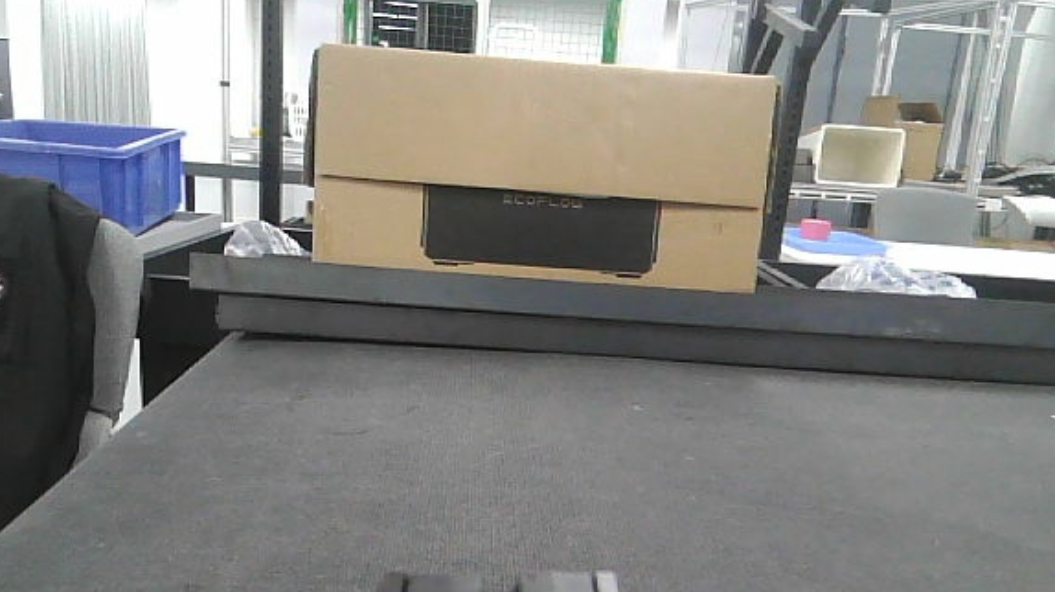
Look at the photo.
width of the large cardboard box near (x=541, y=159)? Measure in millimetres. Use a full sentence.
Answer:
The large cardboard box near (x=541, y=159) is roughly 213mm across.
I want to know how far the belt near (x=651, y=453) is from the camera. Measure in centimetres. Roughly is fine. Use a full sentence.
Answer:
Looking through the camera, the belt near (x=651, y=453) is about 68cm away.
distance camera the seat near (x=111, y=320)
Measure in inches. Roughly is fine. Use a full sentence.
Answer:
In camera coordinates, the seat near (x=111, y=320) has a depth of 44in.
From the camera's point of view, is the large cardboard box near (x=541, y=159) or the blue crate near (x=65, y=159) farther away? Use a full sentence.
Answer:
For the blue crate near (x=65, y=159) versus the large cardboard box near (x=541, y=159), the deeper object is the blue crate.
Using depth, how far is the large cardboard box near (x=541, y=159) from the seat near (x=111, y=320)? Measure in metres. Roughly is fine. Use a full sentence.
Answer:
The straight-line distance between the large cardboard box near (x=541, y=159) and the seat near (x=111, y=320) is 0.58m.
